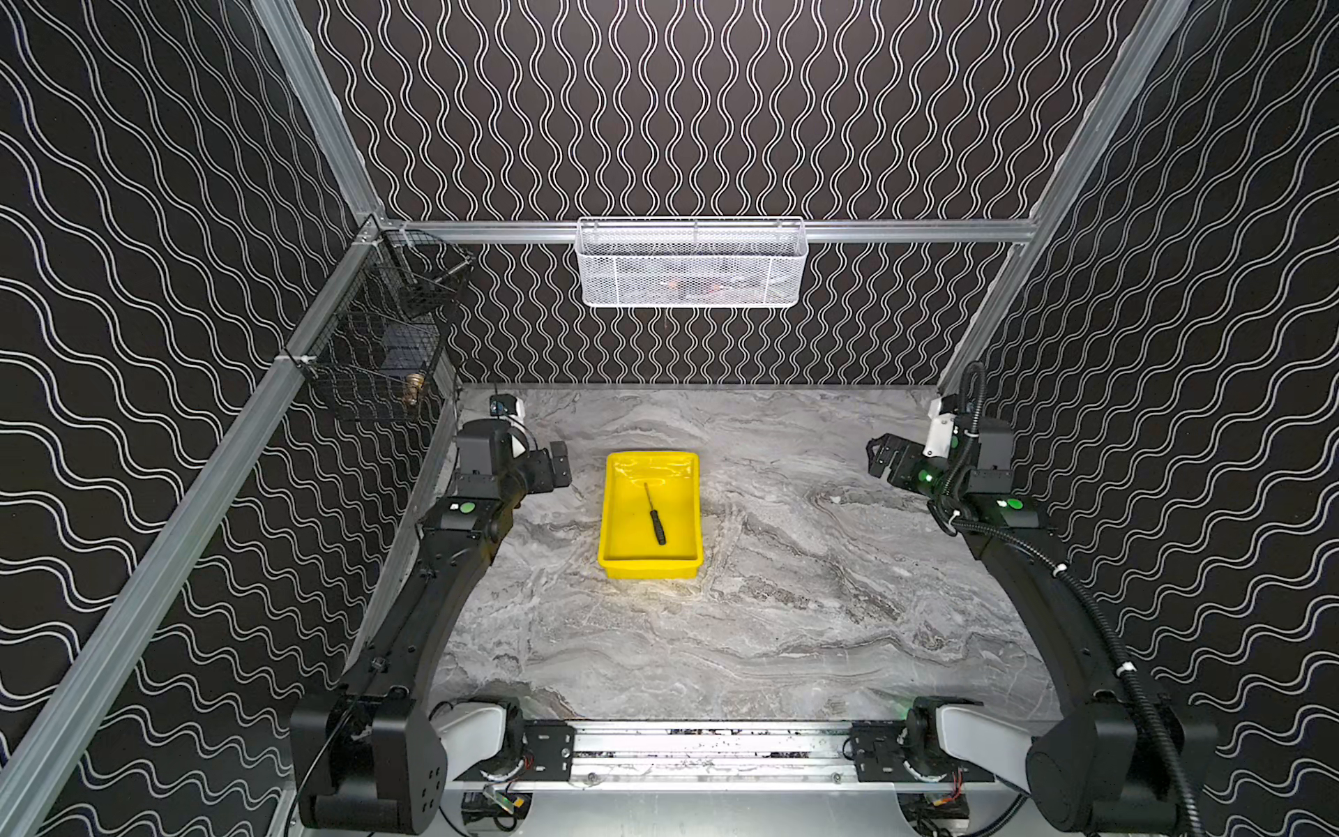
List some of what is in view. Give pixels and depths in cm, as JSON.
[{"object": "black handled screwdriver", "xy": [660, 538], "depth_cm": 96.4}, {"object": "aluminium left frame bar", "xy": [153, 553], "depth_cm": 53.4}, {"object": "yellow plastic bin", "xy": [629, 547], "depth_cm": 95.9}, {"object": "aluminium back crossbar", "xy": [433, 231], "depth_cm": 93.8}]
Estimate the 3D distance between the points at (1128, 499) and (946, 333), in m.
0.517
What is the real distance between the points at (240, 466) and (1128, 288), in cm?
121.5
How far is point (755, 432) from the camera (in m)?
1.149
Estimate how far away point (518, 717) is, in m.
0.678
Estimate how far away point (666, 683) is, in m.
0.830
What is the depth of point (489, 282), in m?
1.057
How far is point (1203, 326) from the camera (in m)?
0.644
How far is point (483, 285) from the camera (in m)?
1.062
